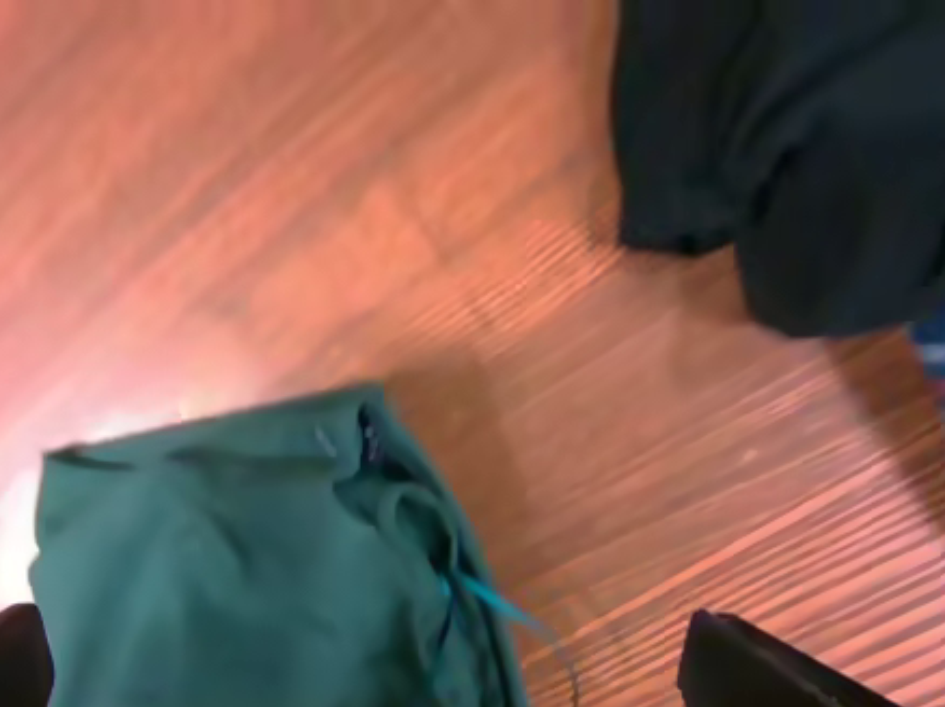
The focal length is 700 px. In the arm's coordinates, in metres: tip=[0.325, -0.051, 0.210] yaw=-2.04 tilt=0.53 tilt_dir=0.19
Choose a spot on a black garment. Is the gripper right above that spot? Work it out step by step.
Black garment: pixel (823, 115)
Where the gripper would land: (557, 461)
Gap right in the image ≈ 0.080 m
Gap up in the image ≈ 0.109 m
Image right, in the arm's axes = (cos(yaw), sin(yaw)) = (cos(-2.04), sin(-2.04)) = (-0.452, -0.892)
Image up, in the arm's axes = (-sin(yaw), cos(yaw)) = (0.892, -0.452)
Move = gap right · image right + gap up · image up = 0.080 · (-0.452, -0.892) + 0.109 · (0.892, -0.452) = (0.061, -0.121) m
Goal = tip + move = (0.325, -0.051) + (0.061, -0.121) = (0.386, -0.172) m
Distance to move = √(0.061² + (-0.121)²) = 0.136 m
Lined up (within 0.02 m)? 0.136 ≥ 0.02, so no
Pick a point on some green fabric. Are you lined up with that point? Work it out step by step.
Green fabric: pixel (255, 542)
Where the gripper would land: (557, 461)
Gap right in the image ≈ -0.140 m
Gap up in the image ≈ -0.044 m
Image right, in the arm's axes = (cos(yaw), sin(yaw)) = (cos(-2.04), sin(-2.04)) = (-0.452, -0.892)
Image up, in the arm's axes = (-sin(yaw), cos(yaw)) = (0.892, -0.452)
Move = gap right · image right + gap up · image up = -0.140 · (-0.452, -0.892) + (-0.044) · (0.892, -0.452) = (0.024, 0.145) m
Goal = tip + move = (0.325, -0.051) + (0.024, 0.145) = (0.349, 0.094) m
Distance to move = √(0.024² + 0.145²) = 0.147 m
Lined up (within 0.02 m)? 0.147 ≥ 0.02, so no
